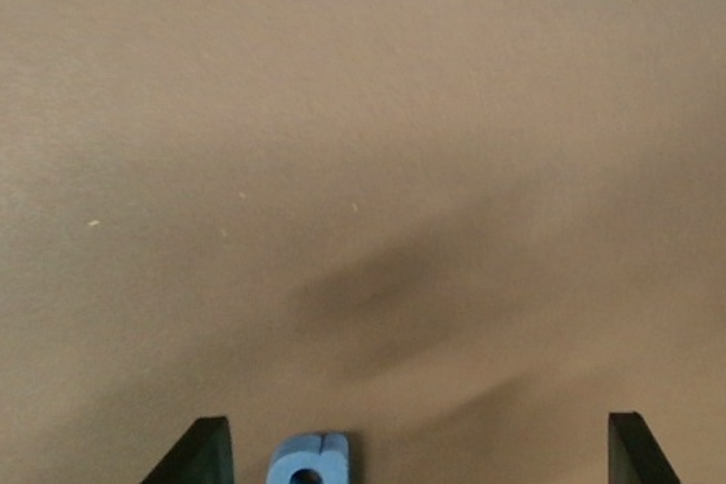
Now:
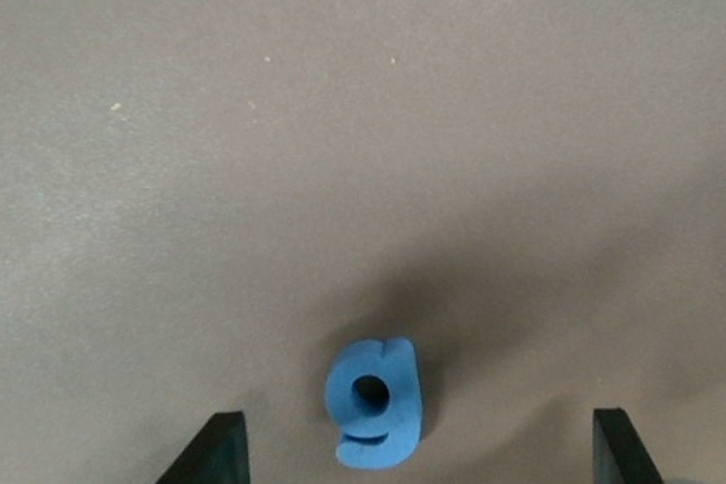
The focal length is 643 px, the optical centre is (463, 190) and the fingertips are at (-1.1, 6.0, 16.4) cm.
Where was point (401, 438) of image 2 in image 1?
out of view
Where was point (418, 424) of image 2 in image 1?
out of view
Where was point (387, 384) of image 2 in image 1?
[322, 475]
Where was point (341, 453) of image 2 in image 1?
out of view
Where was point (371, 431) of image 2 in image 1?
out of view
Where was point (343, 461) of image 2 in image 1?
out of view
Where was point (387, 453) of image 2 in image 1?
out of view
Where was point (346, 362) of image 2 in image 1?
[288, 456]
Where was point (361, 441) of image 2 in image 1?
out of view
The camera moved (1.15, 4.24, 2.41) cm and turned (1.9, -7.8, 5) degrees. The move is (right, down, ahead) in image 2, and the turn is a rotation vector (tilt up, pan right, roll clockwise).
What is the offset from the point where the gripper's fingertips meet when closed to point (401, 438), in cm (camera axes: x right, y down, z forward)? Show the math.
Same point in image 1: out of view, so can't triangulate
Depth by eye ~ 16.5 cm
Right of the camera = (x - centre x) * depth / focal length = (401 - 463) * 16.5 / 643 = -1.6 cm
Down from the camera = (y - centre y) * depth / focal length = (438 - 190) * 16.5 / 643 = 6.4 cm
From the fingertips = (right, down, depth) - fingertips = (-1.6, 6.4, 16.5) - (-1.1, 6.0, 16.4) = (-0.5, 0.4, 0.1) cm
Between the fingers? yes
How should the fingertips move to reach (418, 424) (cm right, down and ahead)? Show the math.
Same point in image 1: out of view, so can't triangulate
Depth by eye ~ 16.3 cm
Right of the camera = (x - centre x) * depth / focal length = (418 - 463) * 16.3 / 643 = -1.1 cm
Down from the camera = (y - centre y) * depth / focal length = (424 - 190) * 16.3 / 643 = 5.9 cm
From the fingertips = (right, down, depth) - fingertips = (-1.1, 5.9, 16.3) - (-1.1, 6.0, 16.4) = (0.0, -0.1, -0.1) cm
Between the fingers? yes
